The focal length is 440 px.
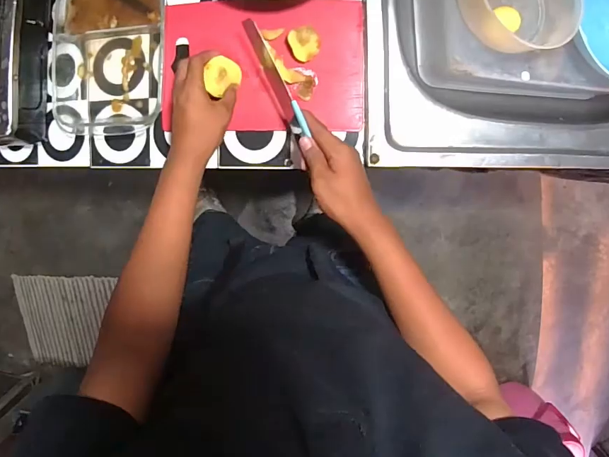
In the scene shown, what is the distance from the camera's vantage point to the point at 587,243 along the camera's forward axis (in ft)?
4.841

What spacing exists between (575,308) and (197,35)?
1.765m

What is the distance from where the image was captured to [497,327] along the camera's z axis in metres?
1.545

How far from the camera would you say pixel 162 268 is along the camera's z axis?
0.424m

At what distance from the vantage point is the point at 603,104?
0.602 meters

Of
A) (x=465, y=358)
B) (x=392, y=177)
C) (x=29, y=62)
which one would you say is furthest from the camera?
(x=392, y=177)

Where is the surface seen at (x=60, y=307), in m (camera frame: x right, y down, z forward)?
(-0.953, 0.343, 1.519)

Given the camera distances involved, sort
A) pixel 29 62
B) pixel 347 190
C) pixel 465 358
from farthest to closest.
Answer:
pixel 29 62 → pixel 347 190 → pixel 465 358

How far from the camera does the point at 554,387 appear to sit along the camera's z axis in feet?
5.446

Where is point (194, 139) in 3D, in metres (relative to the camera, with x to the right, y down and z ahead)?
(-0.124, -0.101, 0.476)

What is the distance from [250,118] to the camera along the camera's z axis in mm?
573

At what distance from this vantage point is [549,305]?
5.106 feet

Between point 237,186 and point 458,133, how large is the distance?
97.4cm

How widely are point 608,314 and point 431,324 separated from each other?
1.757 metres

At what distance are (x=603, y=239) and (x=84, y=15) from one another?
1.859m

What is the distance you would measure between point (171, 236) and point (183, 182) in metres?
0.066

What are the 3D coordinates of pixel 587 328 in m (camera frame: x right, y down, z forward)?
(1.274, 0.486, 1.621)

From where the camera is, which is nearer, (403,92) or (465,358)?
(465,358)

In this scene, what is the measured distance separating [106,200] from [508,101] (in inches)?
51.90

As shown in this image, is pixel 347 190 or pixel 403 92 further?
pixel 403 92

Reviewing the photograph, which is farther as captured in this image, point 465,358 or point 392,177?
point 392,177

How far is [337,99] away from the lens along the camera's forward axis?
565mm

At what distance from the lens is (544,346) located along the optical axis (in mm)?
1605
